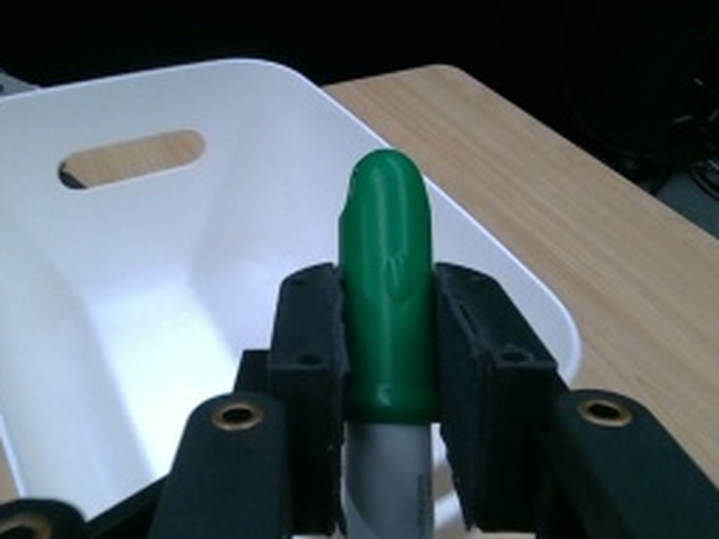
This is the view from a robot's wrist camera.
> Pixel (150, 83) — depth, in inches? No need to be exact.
13 in or so.
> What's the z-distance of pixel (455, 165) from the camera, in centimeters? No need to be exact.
I'd estimate 56 cm.
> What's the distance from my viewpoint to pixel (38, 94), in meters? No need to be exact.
0.29 m from the camera.
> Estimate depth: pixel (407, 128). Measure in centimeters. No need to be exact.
Roughly 60 cm.
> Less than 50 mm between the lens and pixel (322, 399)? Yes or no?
No.
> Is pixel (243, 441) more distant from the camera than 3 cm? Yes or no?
Yes.
